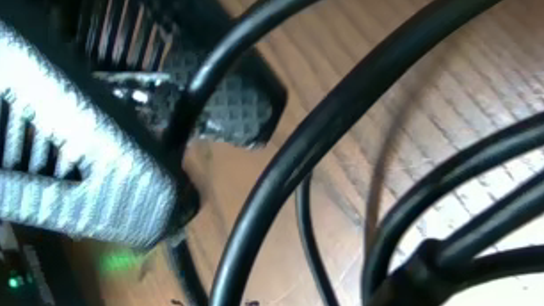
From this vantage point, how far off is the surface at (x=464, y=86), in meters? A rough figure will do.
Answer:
0.16 metres
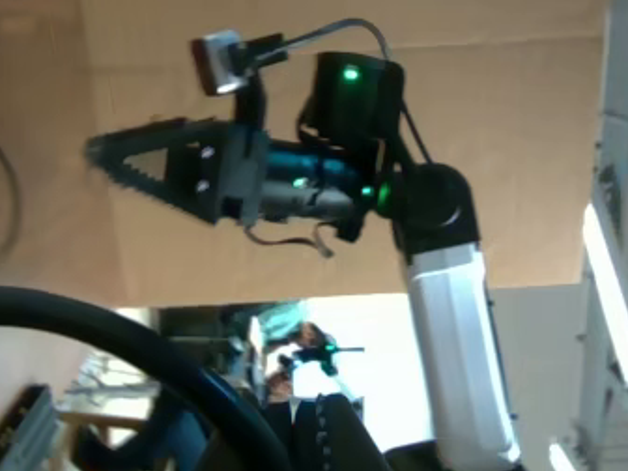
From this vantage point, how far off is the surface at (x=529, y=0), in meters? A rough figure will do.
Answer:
0.93 metres
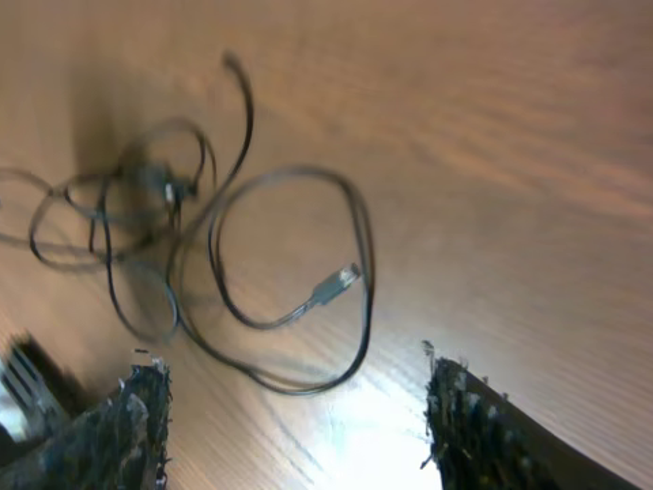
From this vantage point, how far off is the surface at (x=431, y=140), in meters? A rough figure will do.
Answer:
0.35 metres
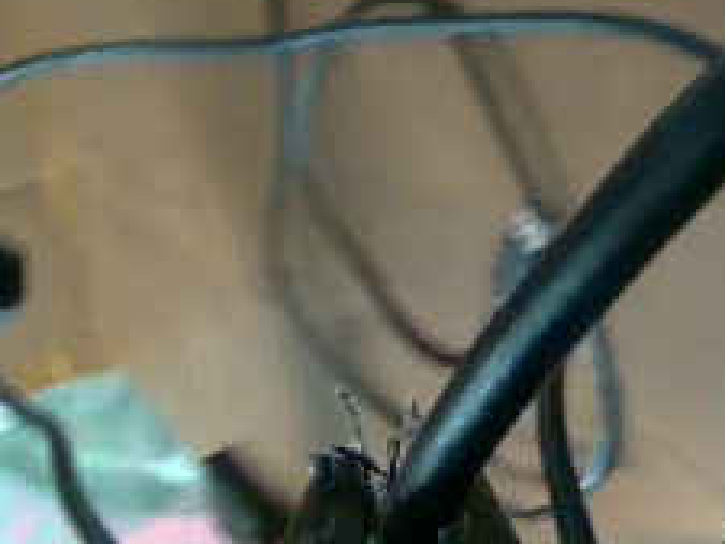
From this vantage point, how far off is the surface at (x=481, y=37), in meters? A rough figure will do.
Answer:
0.33 metres
